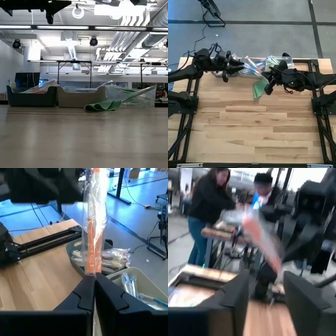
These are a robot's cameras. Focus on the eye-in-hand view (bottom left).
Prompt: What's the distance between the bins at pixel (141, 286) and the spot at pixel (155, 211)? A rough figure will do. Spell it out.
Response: two hundred seventy-seven centimetres

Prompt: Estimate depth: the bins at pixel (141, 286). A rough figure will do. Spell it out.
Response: forty-six centimetres

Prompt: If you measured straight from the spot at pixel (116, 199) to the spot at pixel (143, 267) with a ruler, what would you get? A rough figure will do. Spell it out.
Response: two hundred three centimetres

